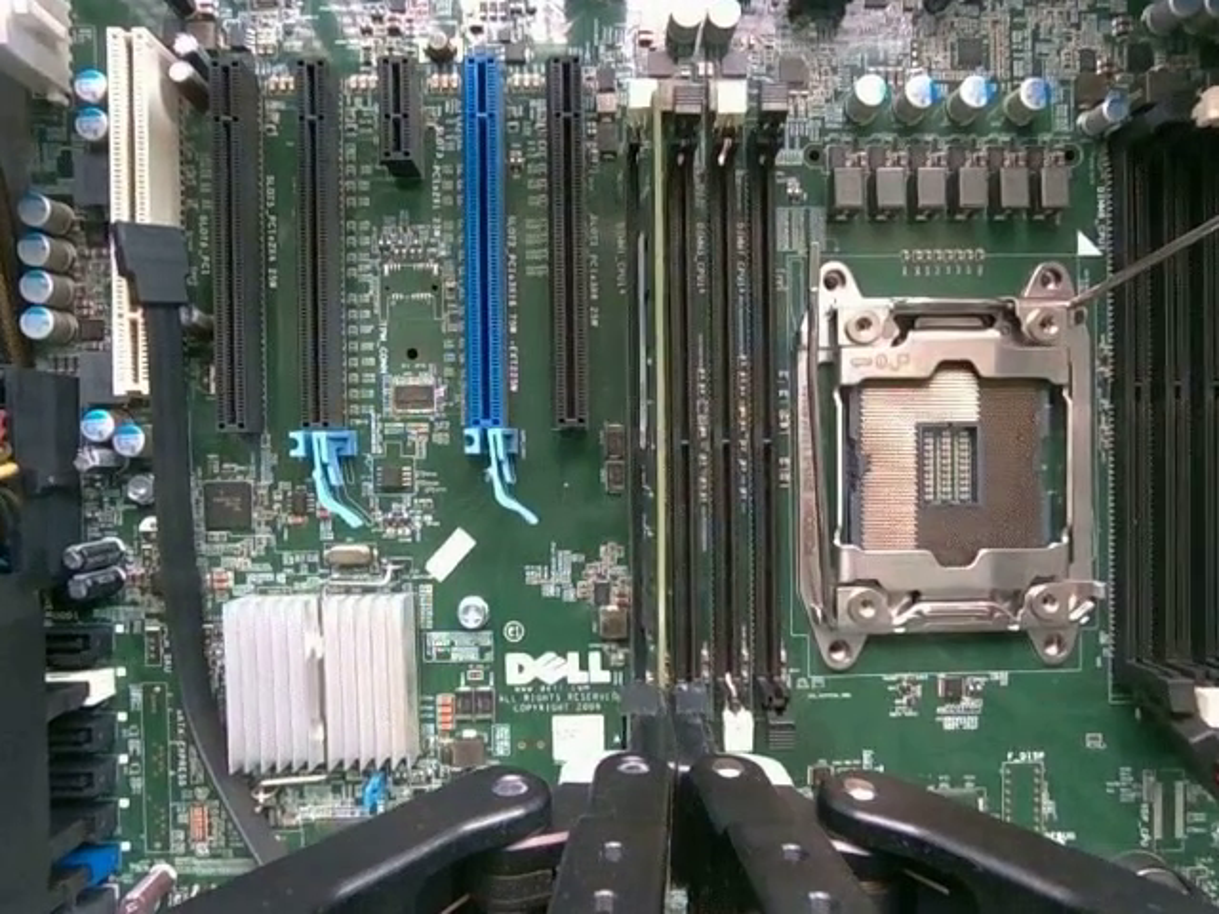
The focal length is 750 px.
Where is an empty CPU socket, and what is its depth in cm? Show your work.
Pixel: (947, 463)
Opposite edges: (945, 297), (951, 630)
Size in pixels = sqrt((951 - 945)**2 + (630 - 297)**2) = 333 px
Physical size ~ 8.3 cm
Depth = focal length * physical size / size in pixels = 750 * 8.3 / 333 = 18.7 cm
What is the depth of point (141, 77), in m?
0.17
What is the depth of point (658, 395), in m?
0.18
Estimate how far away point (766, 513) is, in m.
0.19
